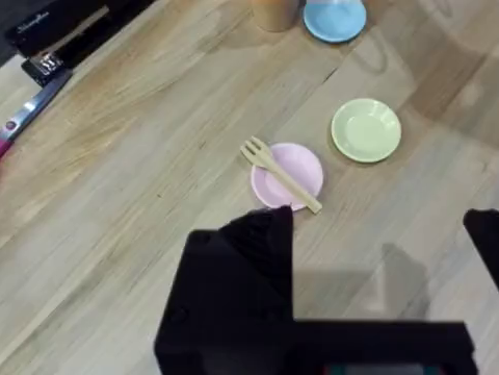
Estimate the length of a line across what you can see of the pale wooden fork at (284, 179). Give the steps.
Actual size ≈ 11.3 cm
Edge pixels: (246, 141), (317, 213)
Apparent size = √((317 − 246)² + (213 − 141)²) = 101 px
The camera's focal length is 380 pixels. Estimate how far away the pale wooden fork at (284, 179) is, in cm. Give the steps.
Depth = focal length × actual size / apparent size = 380 × 11.3 / 101 = 42.5 cm
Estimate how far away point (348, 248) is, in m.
0.403
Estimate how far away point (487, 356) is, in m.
0.374
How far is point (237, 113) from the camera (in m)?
0.448
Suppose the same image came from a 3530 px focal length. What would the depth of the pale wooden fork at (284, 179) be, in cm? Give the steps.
Depth = focal length × actual size / apparent size = 3530 × 11.3 / 101 = 394.9 cm
